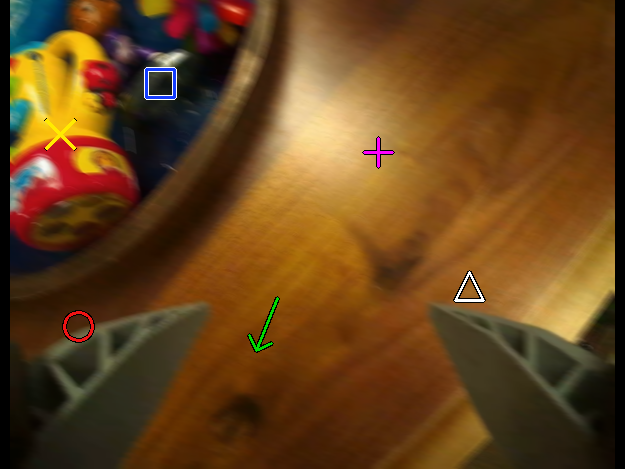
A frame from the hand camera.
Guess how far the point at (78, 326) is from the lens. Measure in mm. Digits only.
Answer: 244
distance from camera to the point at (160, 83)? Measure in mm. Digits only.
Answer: 192
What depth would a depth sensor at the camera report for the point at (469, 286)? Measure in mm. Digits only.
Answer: 230
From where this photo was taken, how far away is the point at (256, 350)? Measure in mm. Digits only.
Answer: 238
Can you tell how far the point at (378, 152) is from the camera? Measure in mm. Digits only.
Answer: 234
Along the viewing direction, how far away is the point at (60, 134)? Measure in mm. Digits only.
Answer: 164
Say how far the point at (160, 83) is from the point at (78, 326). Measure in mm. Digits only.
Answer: 197
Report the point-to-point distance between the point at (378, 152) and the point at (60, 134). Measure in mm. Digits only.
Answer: 199
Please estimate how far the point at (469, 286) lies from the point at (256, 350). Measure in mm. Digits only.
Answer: 159
